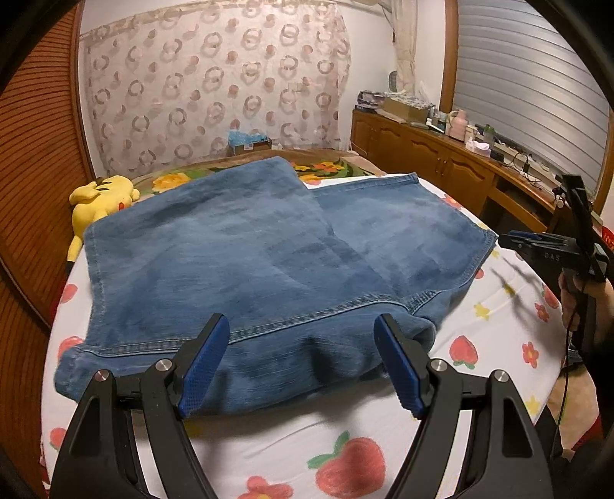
distance pixel (194, 128) and pixel (297, 357)
In cm, please. 194.4 cm
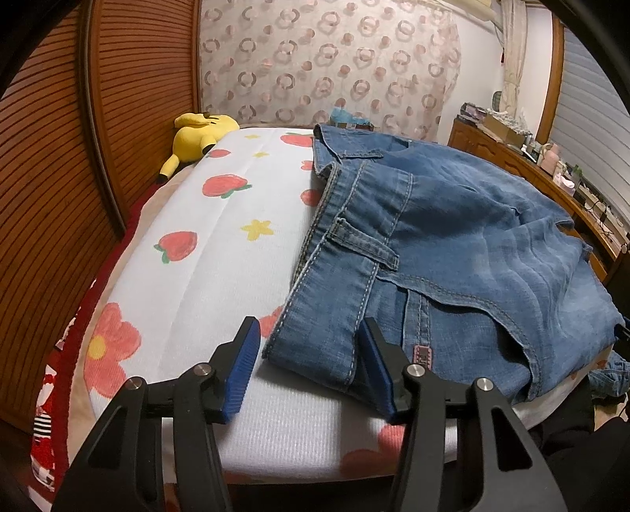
distance pixel (379, 310) and pixel (297, 71)
In cm, please. 203.3 cm
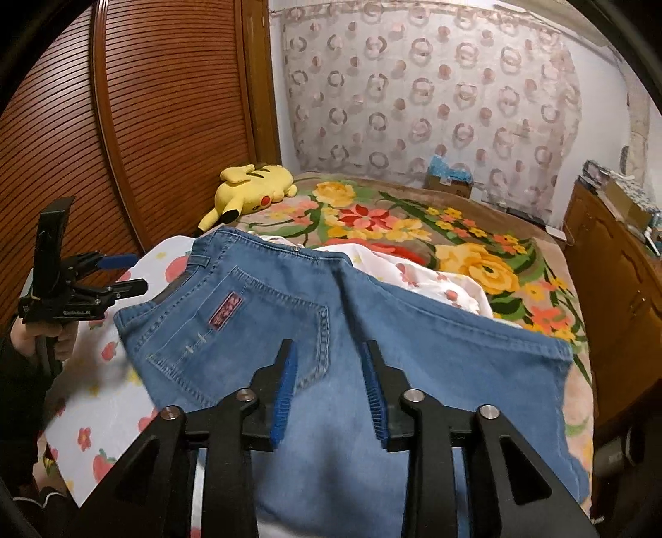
distance pixel (369, 153) and pixel (459, 242)
In cm, please. 122.1 cm
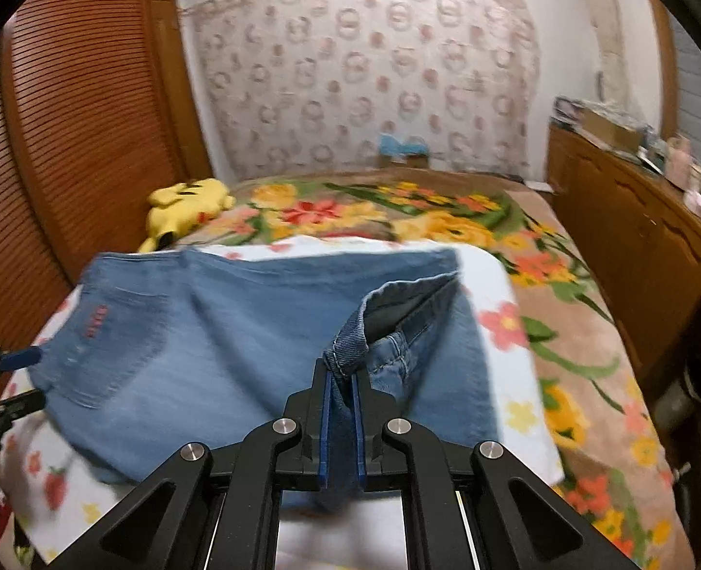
distance pixel (352, 514) and pixel (215, 113)
In cm, please. 229.9 cm
